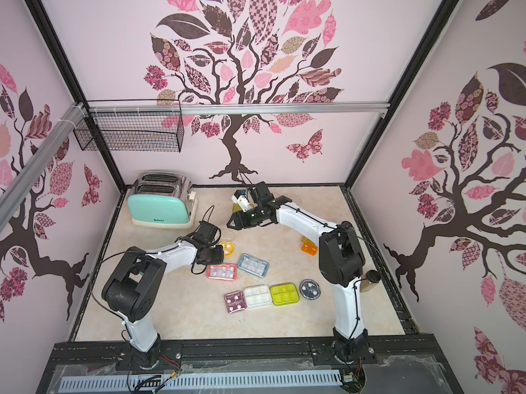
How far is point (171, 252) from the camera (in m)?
0.59
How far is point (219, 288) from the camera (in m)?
0.89
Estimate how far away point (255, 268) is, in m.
0.93
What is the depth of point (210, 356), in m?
0.76
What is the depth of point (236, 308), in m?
0.83
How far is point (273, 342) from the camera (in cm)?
78.6
